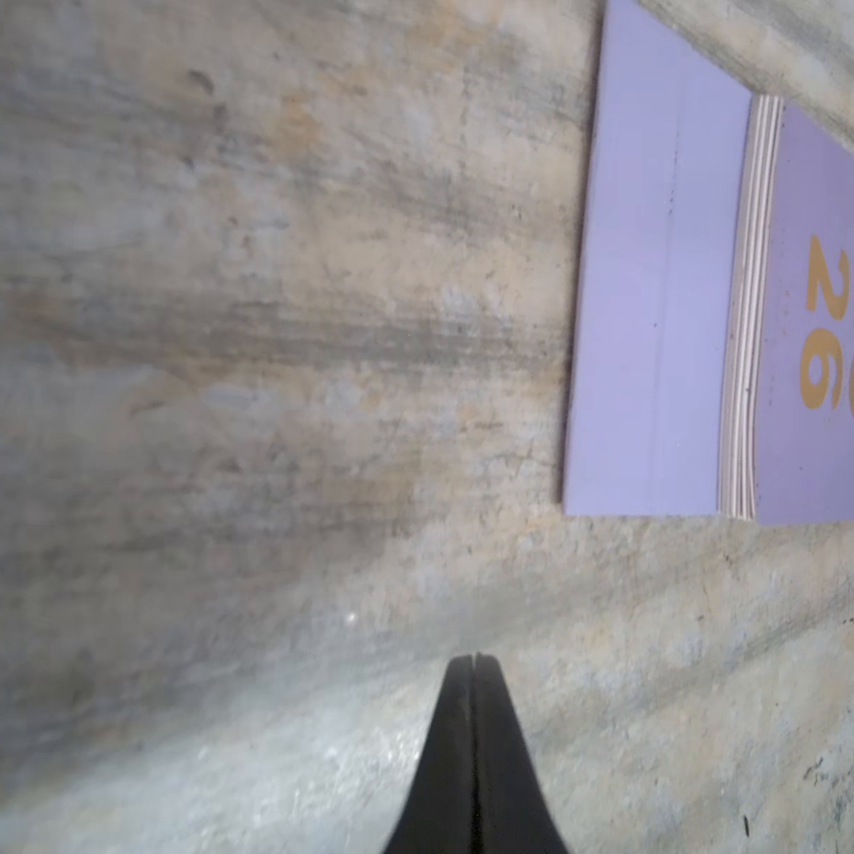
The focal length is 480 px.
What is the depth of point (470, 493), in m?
0.13
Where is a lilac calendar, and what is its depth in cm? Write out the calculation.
Position in the image: (739, 319)
Edges: (723, 515), (759, 93)
Size in the image = √((759 − 723)² + (515 − 93)²) = 424 px
Actual size ≈ 15.4 cm
Depth = focal length × actual size ÷ size in the image = 480 × 15.4 ÷ 424 = 17.4 cm
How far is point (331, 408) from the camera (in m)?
0.11
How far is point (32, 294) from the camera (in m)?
0.09
